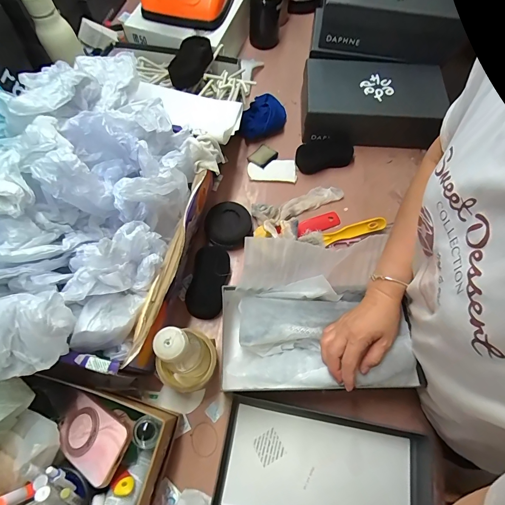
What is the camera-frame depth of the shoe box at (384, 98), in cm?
72.5
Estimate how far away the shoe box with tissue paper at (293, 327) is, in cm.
50.8
